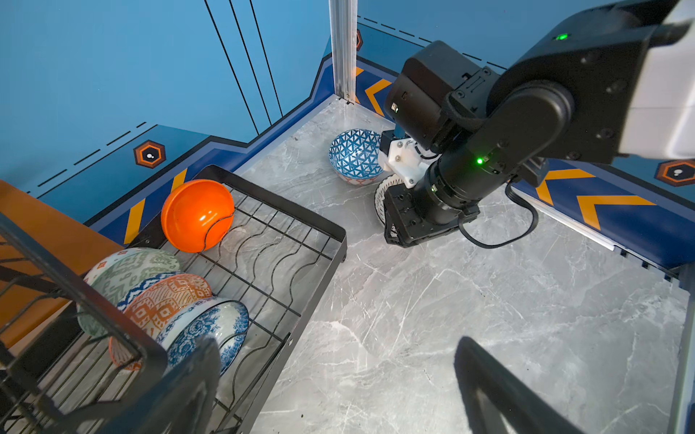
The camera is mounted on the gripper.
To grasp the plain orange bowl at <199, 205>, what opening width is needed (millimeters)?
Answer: Maybe 110 mm.
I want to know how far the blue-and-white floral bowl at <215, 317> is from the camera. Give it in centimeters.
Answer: The camera is 30.0 cm from the blue-and-white floral bowl at <215, 317>.
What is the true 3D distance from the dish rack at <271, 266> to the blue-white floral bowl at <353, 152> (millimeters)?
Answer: About 263 mm apart.
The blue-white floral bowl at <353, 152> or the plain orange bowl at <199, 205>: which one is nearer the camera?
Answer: The plain orange bowl, I think.
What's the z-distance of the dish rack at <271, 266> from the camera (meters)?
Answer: About 0.389 m from the camera.
